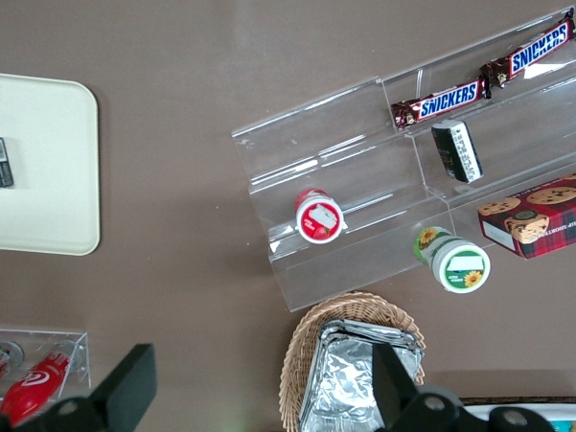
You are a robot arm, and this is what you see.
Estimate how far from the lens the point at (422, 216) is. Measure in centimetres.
56.8 centimetres.
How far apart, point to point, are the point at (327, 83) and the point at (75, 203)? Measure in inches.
16.6 inches.
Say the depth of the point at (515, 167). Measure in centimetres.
57.1 centimetres.
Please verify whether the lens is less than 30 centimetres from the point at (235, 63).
No.
